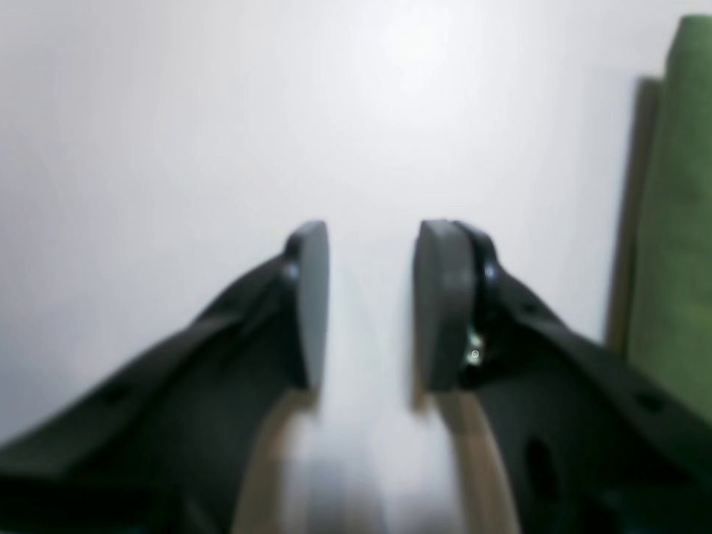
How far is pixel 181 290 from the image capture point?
130mm

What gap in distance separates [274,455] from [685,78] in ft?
0.563

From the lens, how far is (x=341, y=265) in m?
0.127

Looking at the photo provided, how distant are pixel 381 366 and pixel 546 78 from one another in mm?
104

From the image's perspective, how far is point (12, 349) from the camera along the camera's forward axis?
0.136 meters

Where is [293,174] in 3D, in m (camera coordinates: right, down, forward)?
(-0.019, -0.028, 0.125)

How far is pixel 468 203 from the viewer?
12.5 centimetres

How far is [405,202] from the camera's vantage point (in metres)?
0.124

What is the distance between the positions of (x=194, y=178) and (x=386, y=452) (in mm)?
106

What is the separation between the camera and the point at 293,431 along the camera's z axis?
0.432 ft

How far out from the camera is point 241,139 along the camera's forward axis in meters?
0.126

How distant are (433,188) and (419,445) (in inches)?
3.22

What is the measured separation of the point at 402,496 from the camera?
129 millimetres

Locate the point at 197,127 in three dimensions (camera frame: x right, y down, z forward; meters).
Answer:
(-0.049, -0.043, 0.127)

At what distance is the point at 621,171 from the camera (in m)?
0.122

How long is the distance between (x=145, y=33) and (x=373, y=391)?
0.436ft

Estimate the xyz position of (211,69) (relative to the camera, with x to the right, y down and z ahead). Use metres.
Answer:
(-0.044, -0.061, 0.127)

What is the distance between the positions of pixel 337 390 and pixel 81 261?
9.1 centimetres
